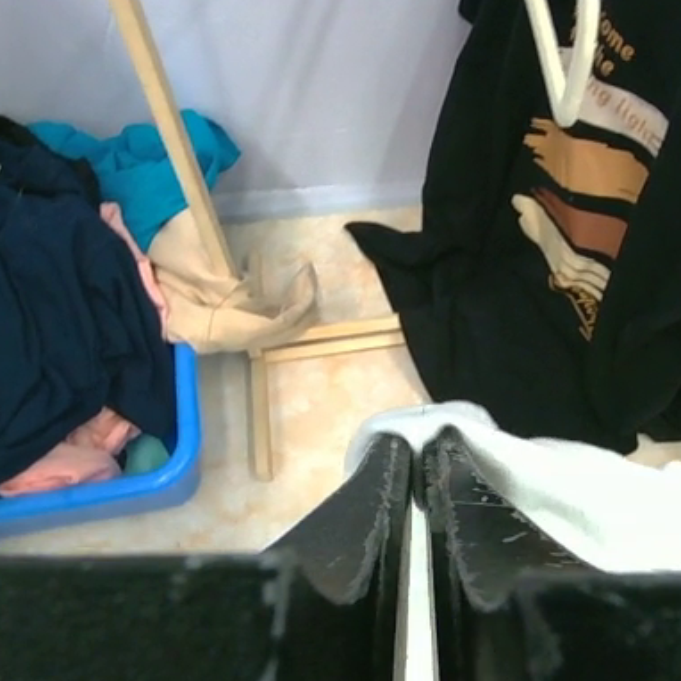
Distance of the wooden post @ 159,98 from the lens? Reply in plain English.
The camera is 17 in from the wooden post @ 159,98.
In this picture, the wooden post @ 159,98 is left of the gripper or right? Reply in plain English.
Left for the wooden post @ 159,98.
